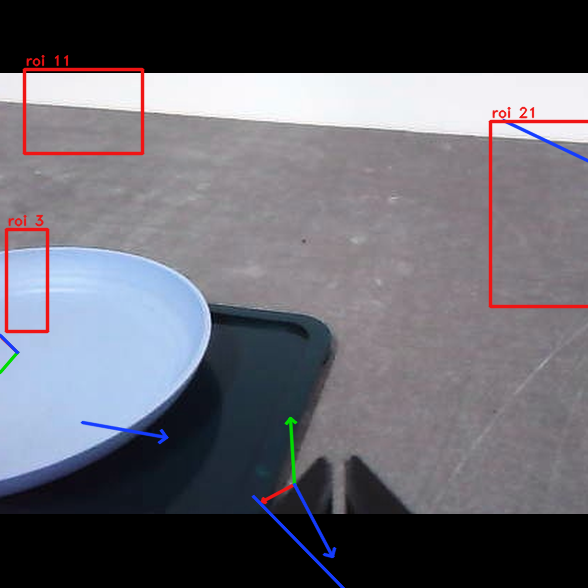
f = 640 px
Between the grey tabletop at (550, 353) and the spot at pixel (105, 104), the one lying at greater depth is the spot at pixel (105, 104).
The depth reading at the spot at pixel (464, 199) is 0.54m.
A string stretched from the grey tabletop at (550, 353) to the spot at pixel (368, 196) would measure 0.24m.
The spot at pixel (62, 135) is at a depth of 0.68m.
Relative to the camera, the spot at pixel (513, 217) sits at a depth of 0.50m.
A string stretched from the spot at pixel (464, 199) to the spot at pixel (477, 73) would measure 0.19m.
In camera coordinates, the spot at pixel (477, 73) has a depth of 0.66m.
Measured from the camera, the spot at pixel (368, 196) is 0.54m away.
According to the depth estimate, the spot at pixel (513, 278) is 0.42m from the camera.
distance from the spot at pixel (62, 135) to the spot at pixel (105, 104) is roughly 0.11m
